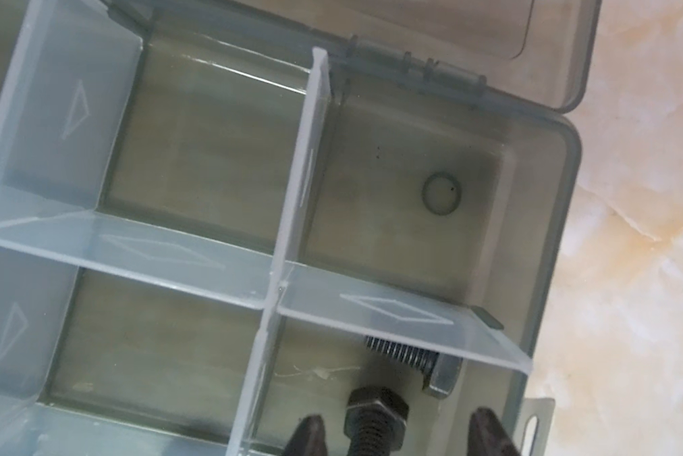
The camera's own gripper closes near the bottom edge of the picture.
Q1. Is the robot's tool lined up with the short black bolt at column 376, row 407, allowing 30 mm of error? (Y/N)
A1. N

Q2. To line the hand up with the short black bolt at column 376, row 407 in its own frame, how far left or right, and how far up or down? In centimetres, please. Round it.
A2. Go 1 cm left and 5 cm down.

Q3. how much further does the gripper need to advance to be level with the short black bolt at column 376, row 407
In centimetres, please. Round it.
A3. Roughly 5 cm ahead of the tips.

